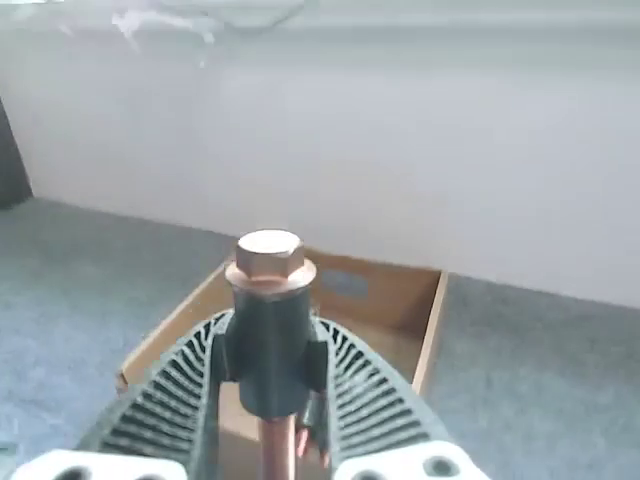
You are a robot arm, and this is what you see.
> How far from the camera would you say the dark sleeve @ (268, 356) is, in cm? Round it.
11 centimetres.
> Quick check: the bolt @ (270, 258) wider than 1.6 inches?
No.
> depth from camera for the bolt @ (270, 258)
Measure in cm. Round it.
11 centimetres.
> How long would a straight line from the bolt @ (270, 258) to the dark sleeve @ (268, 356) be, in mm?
24 millimetres.
